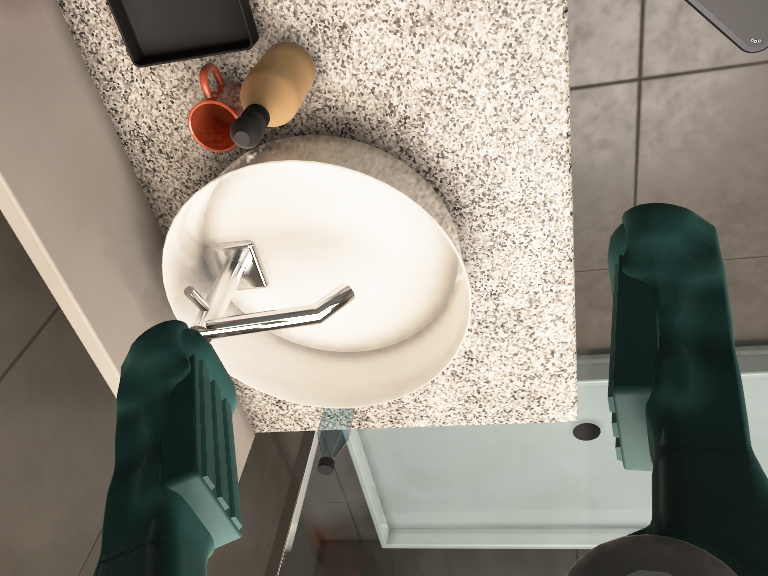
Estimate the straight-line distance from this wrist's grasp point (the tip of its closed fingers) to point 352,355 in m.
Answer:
1.11

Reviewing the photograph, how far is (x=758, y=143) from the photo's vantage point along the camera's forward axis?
5.781 feet

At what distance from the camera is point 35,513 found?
4.649 feet

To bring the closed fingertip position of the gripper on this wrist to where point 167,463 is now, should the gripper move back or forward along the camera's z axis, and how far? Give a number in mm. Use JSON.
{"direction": "back", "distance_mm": 27}

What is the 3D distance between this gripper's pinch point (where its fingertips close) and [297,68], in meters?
0.79

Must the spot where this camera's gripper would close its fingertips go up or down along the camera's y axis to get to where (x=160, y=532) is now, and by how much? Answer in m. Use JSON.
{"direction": "down", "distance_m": 0.028}

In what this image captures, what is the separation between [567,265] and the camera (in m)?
1.07

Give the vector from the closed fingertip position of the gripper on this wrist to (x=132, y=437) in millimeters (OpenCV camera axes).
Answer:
(-45, 20, -18)

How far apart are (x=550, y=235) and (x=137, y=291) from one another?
66.0cm

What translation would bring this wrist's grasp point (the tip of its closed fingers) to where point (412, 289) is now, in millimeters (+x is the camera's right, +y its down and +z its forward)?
(45, -2, 1004)

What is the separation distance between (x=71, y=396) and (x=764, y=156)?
74.41 inches

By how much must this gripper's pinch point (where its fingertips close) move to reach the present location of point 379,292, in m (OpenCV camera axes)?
(-0.012, 0.003, 1.017)

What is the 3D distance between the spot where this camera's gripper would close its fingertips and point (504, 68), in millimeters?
840

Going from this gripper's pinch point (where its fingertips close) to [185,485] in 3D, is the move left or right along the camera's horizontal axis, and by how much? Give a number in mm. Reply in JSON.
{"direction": "left", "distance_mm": 32}

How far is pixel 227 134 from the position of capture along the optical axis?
37.78 inches

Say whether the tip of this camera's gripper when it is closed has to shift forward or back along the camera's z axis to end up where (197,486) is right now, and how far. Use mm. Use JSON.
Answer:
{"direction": "back", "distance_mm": 29}

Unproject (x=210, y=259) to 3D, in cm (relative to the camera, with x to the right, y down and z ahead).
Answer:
(-29.8, -4.9, 112.7)

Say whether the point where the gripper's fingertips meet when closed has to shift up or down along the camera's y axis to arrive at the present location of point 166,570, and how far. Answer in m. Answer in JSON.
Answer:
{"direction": "down", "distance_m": 0.031}

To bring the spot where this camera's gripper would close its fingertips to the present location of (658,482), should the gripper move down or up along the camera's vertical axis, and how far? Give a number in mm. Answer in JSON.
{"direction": "down", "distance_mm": 17}
